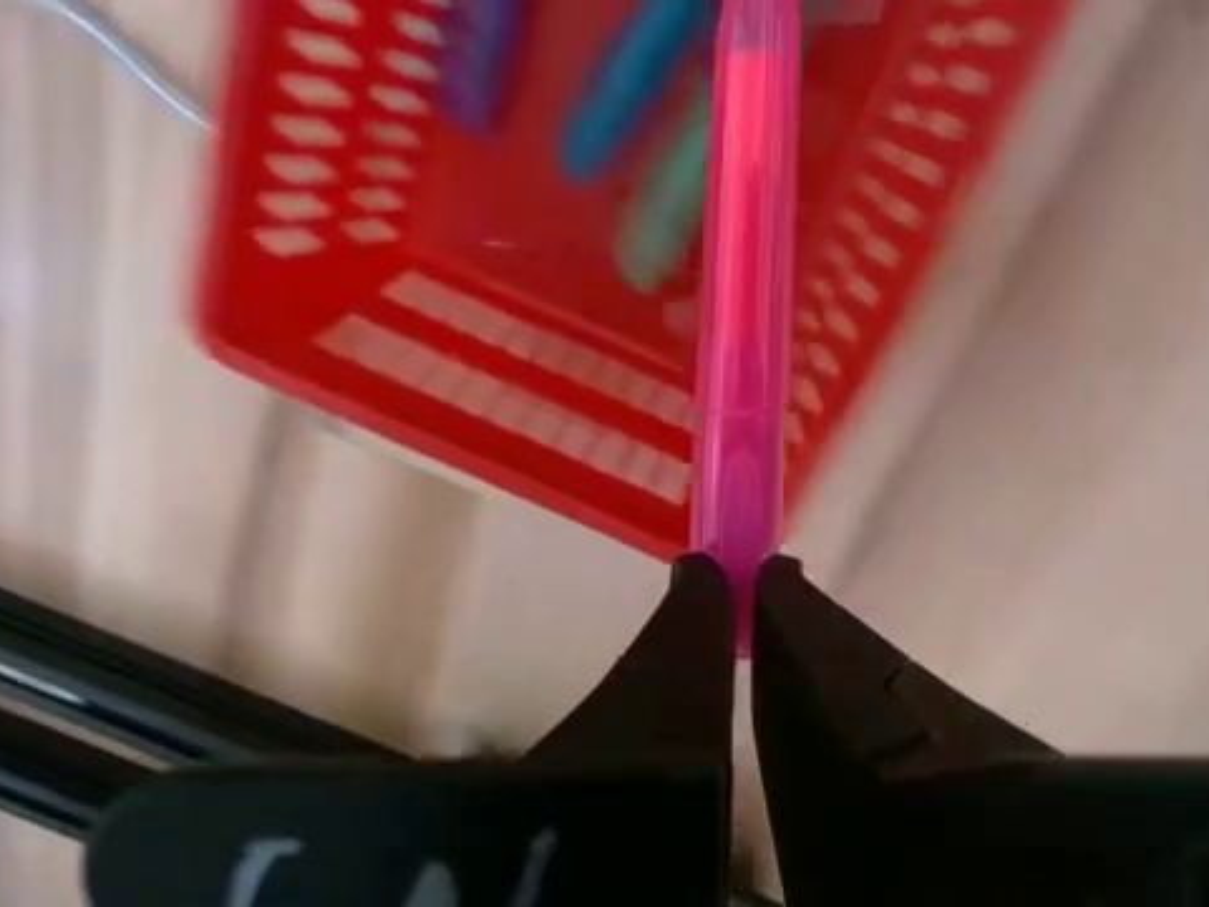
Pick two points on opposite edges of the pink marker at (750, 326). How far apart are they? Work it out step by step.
Real span ~ 1.1 cm
Opposite edges: (702, 324), (790, 328)
Apparent span = sqrt((790 - 702)**2 + (328 - 324)**2) = 88 px
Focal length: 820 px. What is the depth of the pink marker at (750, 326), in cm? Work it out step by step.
Distance = focal length * real span / apparent span = 820 * 1.1 / 88 = 10.3 cm
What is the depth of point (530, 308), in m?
0.19
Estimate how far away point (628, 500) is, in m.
0.15
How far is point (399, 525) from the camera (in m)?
0.23
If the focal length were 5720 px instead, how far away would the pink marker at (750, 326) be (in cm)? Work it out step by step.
Distance = focal length * real span / apparent span = 5720 * 1.1 / 88 = 71.5 cm
